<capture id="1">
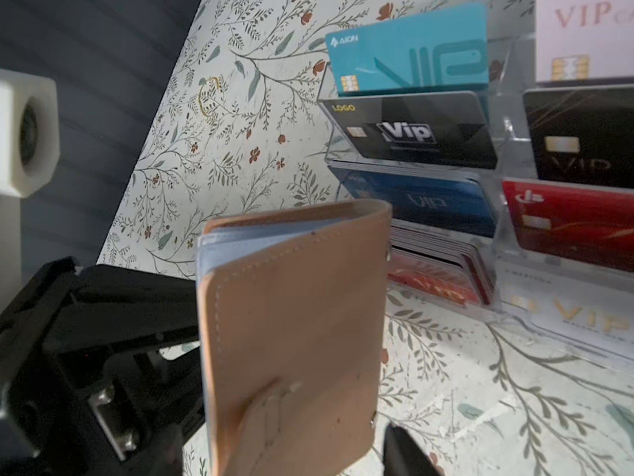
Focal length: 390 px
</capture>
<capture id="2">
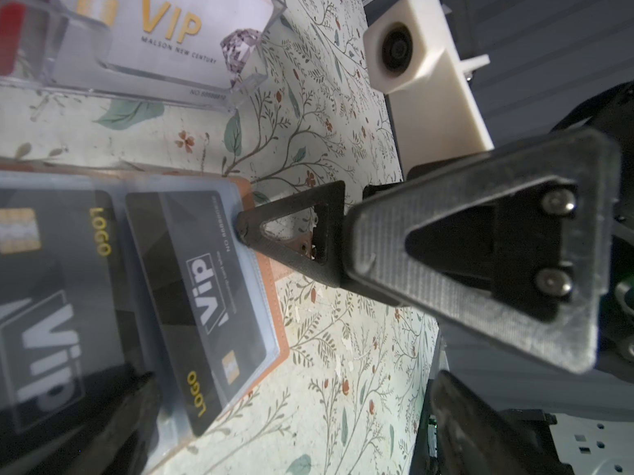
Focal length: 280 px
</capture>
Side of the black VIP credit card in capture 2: left.
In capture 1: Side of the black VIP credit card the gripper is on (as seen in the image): left
